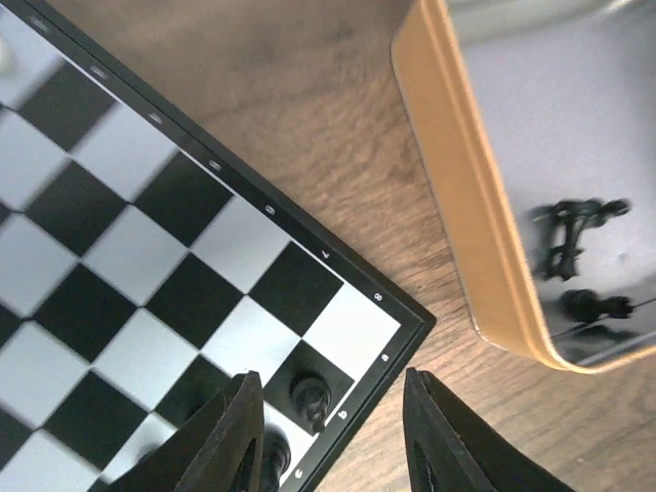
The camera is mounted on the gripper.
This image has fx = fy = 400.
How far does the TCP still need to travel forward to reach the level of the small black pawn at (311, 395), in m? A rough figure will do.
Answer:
Around 0.06m
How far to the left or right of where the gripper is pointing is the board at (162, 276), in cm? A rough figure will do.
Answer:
Left 7cm
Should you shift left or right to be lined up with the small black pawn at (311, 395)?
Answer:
Left
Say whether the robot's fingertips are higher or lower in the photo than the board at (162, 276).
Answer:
Lower
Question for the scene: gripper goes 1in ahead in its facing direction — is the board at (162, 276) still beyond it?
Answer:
Yes
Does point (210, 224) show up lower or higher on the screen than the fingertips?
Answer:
Higher
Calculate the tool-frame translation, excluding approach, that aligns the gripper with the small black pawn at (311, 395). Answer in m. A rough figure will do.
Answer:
Left 0.01m; down 0.06m
